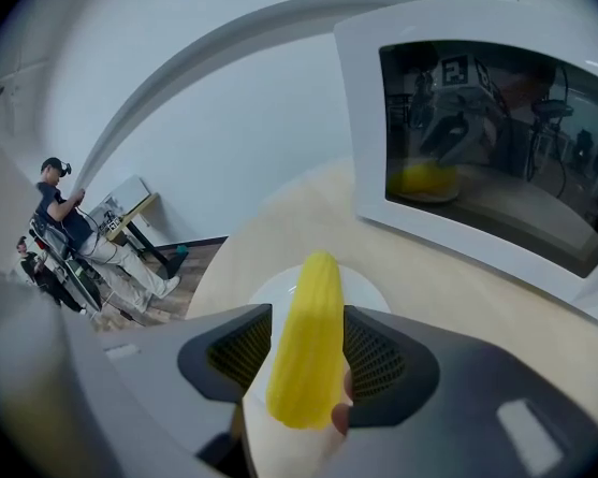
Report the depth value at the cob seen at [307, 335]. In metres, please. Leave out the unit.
0.113
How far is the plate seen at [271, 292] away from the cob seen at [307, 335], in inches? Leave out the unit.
3.5
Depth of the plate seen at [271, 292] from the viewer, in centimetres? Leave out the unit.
19.2
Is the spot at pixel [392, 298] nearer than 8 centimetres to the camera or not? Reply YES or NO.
NO
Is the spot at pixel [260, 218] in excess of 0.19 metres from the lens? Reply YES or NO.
YES
